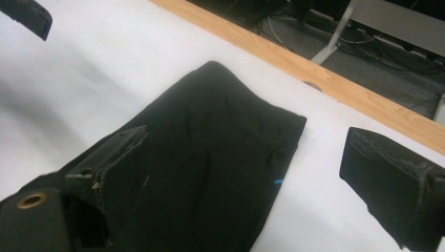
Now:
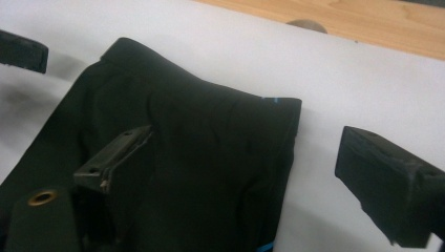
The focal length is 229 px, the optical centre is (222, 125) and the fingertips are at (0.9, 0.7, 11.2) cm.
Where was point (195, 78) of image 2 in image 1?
[253, 94]
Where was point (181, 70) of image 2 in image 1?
[245, 87]
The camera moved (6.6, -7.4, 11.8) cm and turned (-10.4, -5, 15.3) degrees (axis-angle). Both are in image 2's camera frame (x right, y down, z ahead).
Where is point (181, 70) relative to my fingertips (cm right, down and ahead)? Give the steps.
In image 1: (245, 87)
Lens distortion: small
With the camera's turn undone = (245, 87) rotated by (10.4, 5, -15.3) degrees = (250, 34)
Disparity in x = 250 - 181 = 69 px
Pixels from centre = 250 - 222 = 28 px
Depth = (focal length × move right - pixels from centre × move ahead) / disparity = (229 × 6.6 - 28 × 11.8) / 69 = (1511.4 - 330.4) / 69 = 1181 / 69 = 17.1 cm
Right of the camera = (x - centre x) × depth / focal length = (181 - 222) × 17.1 / 229 = -3.1 cm
Down from the camera = (y - centre y) × depth / focal length = (70 - 125) × 17.1 / 229 = -4.1 cm
From the fingertips = (right, down, depth) - fingertips = (-3.1, -4.1, 17.1) - (0.9, 0.7, 11.2) = (-4.0, -4.8, 5.9) cm
Would the fingertips close on that exact spot? no
